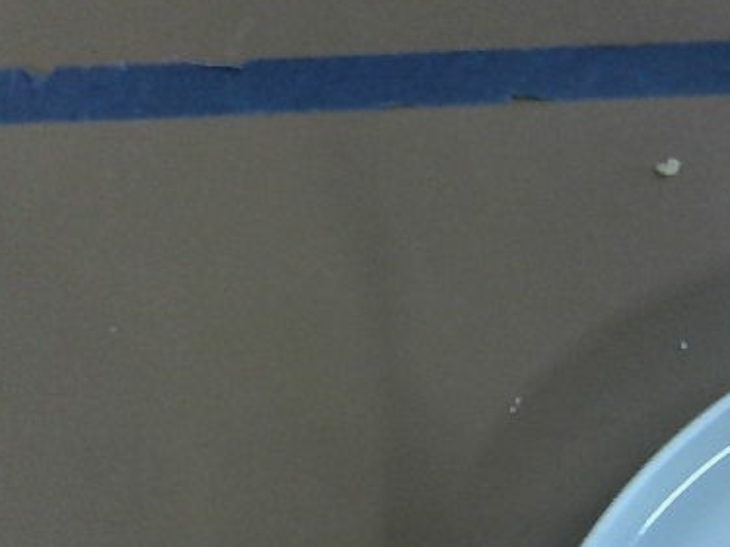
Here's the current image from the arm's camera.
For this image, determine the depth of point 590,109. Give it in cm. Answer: 17.1 cm
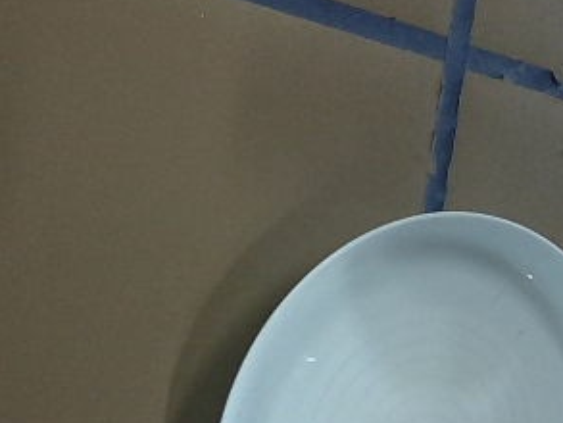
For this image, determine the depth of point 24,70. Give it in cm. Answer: 28.6 cm
